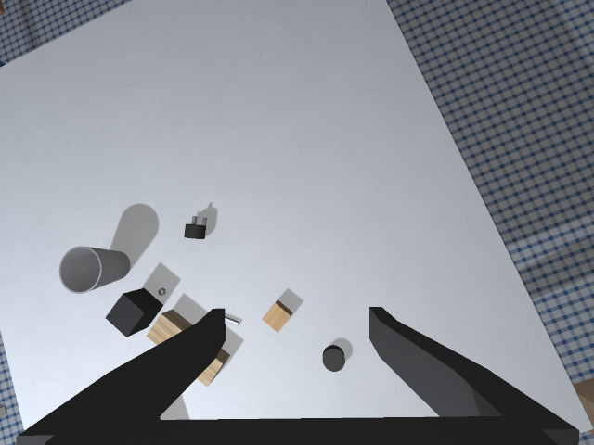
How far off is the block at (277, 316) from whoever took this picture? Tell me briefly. Its depth is about 45.3 cm.
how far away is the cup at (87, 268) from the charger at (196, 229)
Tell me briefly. Looks like 22.8 cm.
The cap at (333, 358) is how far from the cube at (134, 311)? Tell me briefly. Best guess: 36.0 cm.
